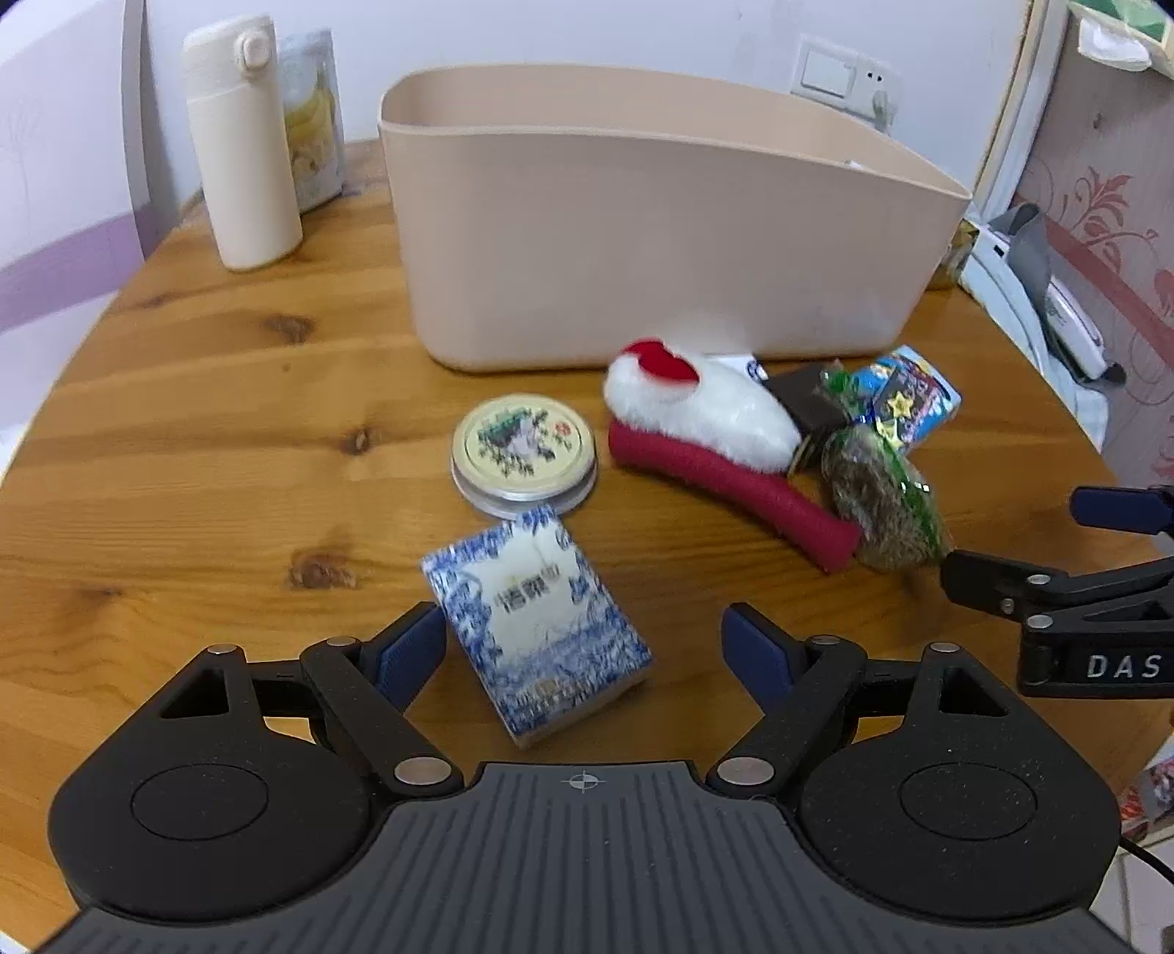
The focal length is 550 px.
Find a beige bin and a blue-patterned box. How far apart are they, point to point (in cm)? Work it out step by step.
Beige bin: pixel (662, 225), depth ≈ 18.7 cm
Blue-patterned box: pixel (538, 623), depth ≈ 15.1 cm
Gap in the image plane ≈ 14.1 cm
Depth gap = 18.7 − 15.1 = 3.6 cm
Straight-line distance = √(gap in the image plane² + depth gap²) = √(14.1² + 3.6²) = 14.6 cm
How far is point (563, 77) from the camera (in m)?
0.288
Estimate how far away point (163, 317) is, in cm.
27.4
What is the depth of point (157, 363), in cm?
24.5
